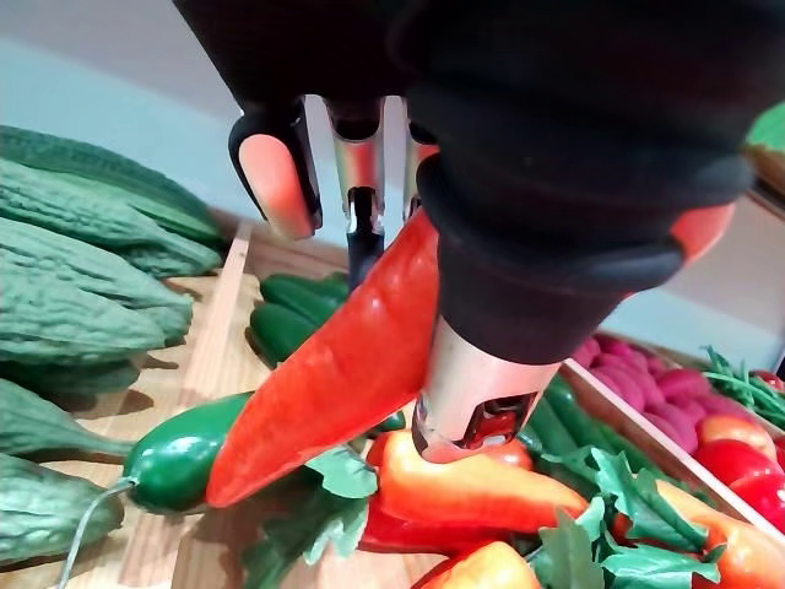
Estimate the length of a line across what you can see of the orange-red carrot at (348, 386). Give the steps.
Physical span ≈ 3.6 cm
Endpoints: (301, 345), (383, 418)
Apparent span = √((383 − 301)² + (418 − 345)²) = 110 px
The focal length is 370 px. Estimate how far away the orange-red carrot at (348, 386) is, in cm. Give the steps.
Depth = focal length × physical span ÷ apparent span = 370 × 3.6 ÷ 110 = 12.1 cm
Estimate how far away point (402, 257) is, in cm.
9.3
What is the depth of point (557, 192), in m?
0.051
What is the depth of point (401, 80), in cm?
8.5
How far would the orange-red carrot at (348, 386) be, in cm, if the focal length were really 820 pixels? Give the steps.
Depth = focal length × physical span ÷ apparent span = 820 × 3.6 ÷ 110 = 26.8 cm
